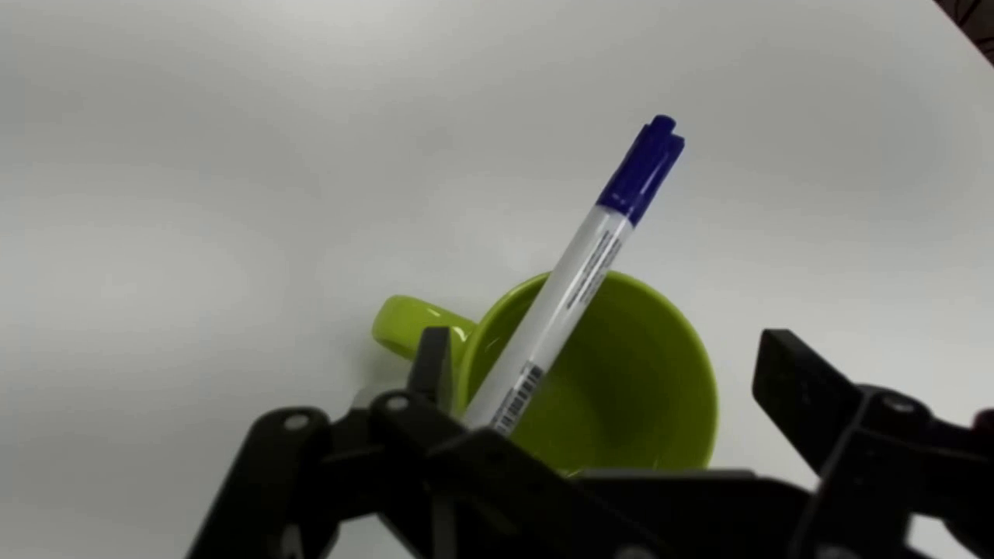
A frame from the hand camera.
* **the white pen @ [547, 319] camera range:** 17 cm
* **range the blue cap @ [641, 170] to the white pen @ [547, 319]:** 6 cm
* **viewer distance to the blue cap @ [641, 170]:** 18 cm
